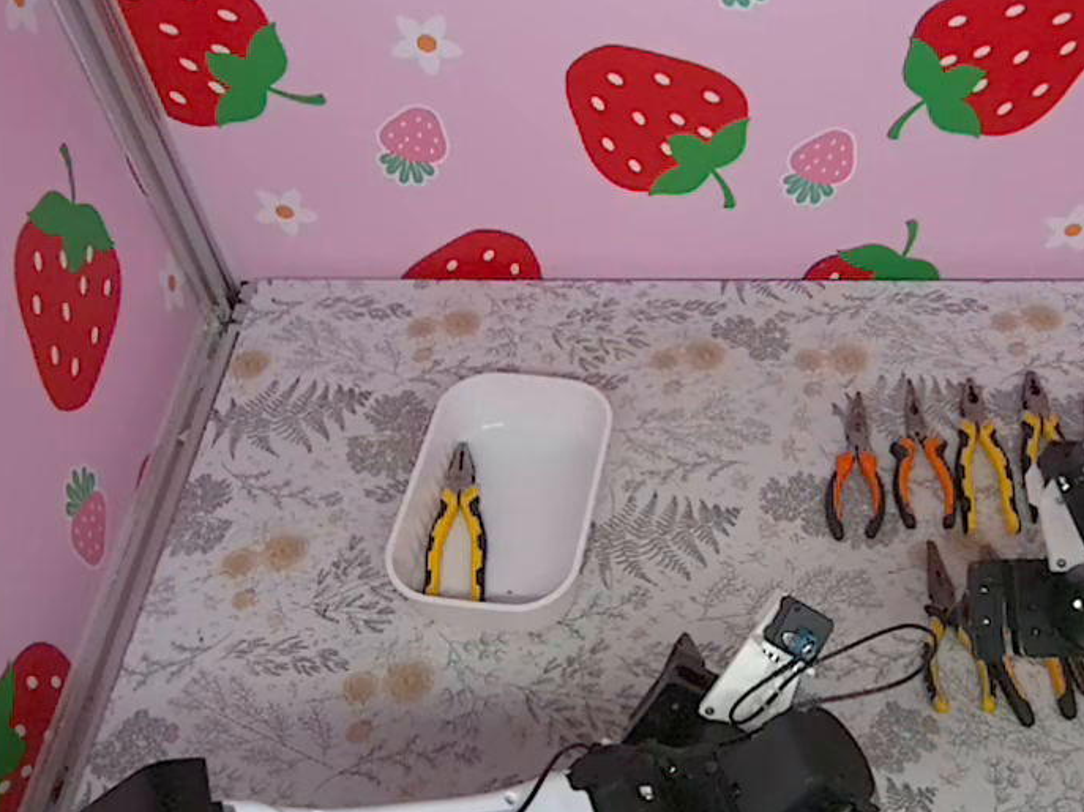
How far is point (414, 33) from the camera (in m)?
1.05
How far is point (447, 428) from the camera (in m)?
1.06
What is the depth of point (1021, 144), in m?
1.13
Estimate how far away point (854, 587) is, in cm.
101.0
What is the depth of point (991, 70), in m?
1.08
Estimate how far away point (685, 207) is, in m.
1.18
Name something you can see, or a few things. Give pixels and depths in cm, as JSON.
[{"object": "white plastic storage box", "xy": [538, 443], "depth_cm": 109.1}, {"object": "orange black pliers in box", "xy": [901, 453], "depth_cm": 108.8}, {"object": "yellow black combination pliers", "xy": [463, 497], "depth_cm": 104.7}]
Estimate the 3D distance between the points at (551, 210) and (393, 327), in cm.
20.6
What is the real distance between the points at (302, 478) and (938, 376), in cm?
62.4
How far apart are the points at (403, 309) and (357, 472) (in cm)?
20.5
